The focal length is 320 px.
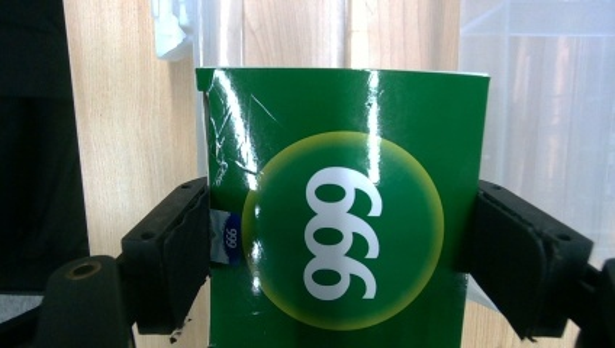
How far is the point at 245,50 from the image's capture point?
0.764 feet

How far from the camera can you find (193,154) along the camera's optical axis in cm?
23.9

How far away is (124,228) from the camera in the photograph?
24.2cm

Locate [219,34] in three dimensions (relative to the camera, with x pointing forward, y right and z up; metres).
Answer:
(0.231, -0.064, 0.103)

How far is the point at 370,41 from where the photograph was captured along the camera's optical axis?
0.774 ft

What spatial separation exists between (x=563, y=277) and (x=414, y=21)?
222 mm

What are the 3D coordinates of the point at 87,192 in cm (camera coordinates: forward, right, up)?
(23.8, -16.7, -1.4)

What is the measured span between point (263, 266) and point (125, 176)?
199 millimetres

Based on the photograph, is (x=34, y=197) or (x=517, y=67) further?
(x=34, y=197)

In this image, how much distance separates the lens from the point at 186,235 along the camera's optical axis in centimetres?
7.3

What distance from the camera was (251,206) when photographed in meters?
0.083

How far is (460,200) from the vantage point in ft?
0.273

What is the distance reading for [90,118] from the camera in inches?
9.16

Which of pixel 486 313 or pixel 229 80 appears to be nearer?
pixel 229 80

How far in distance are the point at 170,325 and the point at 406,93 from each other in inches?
2.99

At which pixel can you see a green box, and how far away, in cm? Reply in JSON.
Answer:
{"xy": [341, 210], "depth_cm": 8.2}

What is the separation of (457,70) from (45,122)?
34.4 centimetres

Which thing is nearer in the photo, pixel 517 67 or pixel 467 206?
pixel 467 206
